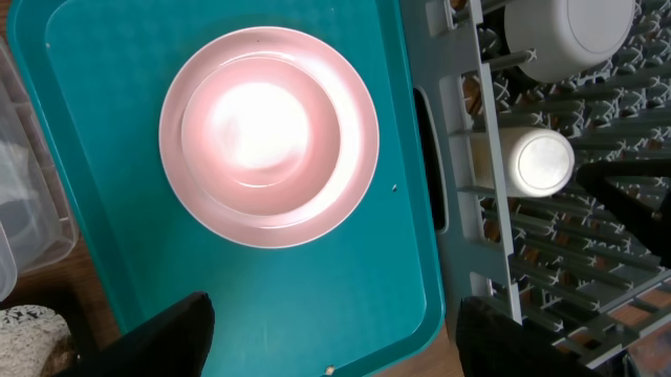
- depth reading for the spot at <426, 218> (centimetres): 36.4
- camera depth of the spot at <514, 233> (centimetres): 38.5
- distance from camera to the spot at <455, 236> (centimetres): 34.5
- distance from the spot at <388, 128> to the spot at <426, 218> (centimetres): 10.4
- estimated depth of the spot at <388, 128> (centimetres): 34.7
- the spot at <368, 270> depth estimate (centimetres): 36.1
